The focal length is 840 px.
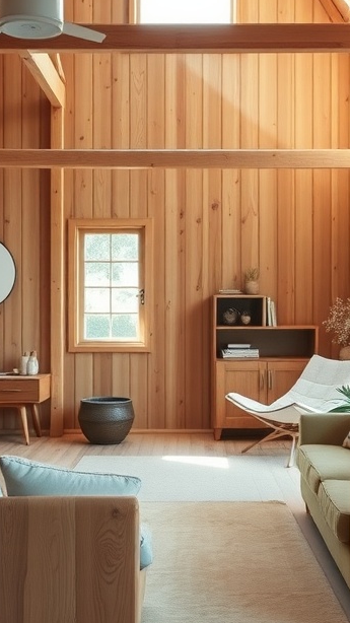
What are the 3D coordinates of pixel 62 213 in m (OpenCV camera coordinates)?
(-1.07, -0.93, 7.94)

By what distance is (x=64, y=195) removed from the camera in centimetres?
800

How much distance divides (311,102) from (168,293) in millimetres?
2297

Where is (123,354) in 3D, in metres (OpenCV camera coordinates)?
(-0.50, 0.41, 8.04)

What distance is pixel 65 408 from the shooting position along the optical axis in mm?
8081

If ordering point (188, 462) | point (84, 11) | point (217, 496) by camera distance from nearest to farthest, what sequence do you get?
point (217, 496), point (188, 462), point (84, 11)

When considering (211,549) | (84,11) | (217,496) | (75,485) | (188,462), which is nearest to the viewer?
(75,485)

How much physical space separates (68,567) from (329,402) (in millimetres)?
3980

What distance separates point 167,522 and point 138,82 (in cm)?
466

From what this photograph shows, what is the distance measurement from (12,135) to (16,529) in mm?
5765

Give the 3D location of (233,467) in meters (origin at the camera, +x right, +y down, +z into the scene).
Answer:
(0.45, 1.20, 6.50)

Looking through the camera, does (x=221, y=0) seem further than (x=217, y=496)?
Yes

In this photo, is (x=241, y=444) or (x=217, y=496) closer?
(x=217, y=496)

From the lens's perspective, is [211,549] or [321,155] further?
[321,155]

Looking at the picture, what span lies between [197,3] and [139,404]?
3893mm

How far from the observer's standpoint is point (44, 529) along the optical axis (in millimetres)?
2911

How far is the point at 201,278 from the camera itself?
8031mm

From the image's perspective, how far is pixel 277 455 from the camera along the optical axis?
23.4ft

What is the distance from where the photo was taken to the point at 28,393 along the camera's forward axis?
7421 mm

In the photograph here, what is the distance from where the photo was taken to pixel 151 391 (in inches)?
317

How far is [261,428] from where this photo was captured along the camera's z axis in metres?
7.76

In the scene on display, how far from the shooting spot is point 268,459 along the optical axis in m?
6.91

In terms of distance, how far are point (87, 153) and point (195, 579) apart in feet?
12.7
